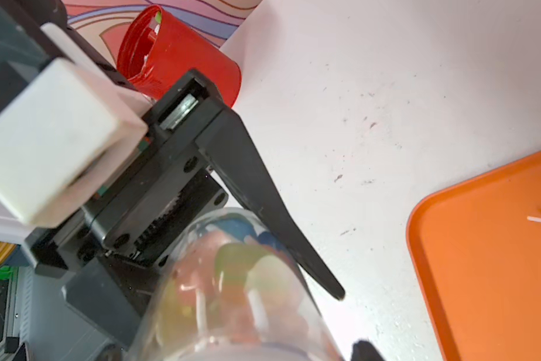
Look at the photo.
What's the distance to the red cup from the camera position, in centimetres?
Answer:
51.4
